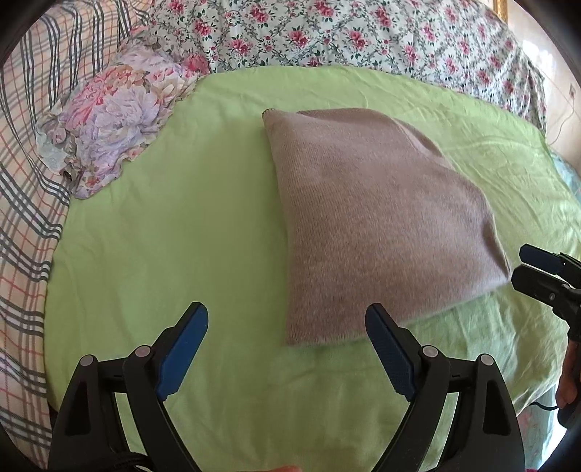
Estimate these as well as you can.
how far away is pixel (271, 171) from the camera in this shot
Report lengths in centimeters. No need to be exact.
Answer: approximately 27 cm
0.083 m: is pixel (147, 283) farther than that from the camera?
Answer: yes
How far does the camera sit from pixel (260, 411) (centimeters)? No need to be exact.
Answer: approximately 13 cm
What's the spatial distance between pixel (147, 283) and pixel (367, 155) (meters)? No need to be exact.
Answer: approximately 0.25 m
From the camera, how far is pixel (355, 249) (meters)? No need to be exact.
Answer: approximately 0.15 m
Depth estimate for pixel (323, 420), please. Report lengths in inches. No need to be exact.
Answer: approximately 5 in
